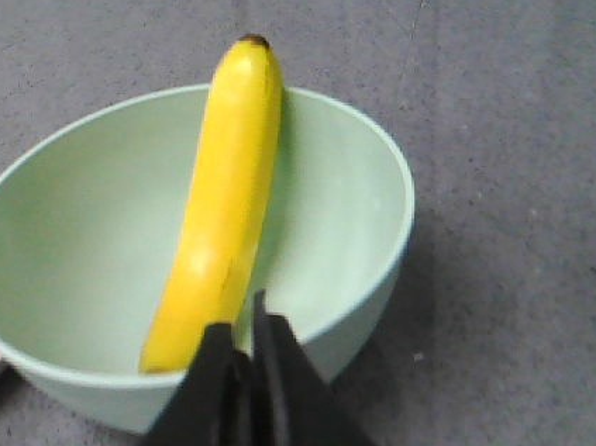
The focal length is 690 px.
Q1. Which is farther out, the spot at pixel (144,411) or the spot at pixel (188,263)?
A1. the spot at pixel (188,263)

Q2. Which is farther out, the banana near (223,201) or the spot at pixel (83,387)?
A2. the banana near (223,201)

Q3. Which is farther out, the spot at pixel (367,311) or the spot at pixel (148,246)?
A3. the spot at pixel (148,246)

Q4. Which is farther out, the spot at pixel (478,56) or the spot at pixel (203,280)?
A4. the spot at pixel (478,56)

Q5. What is the Euclidean distance between the banana near (223,201) and the spot at pixel (203,280)? (Unit: cm) No need to be exact.
A5. about 4 cm

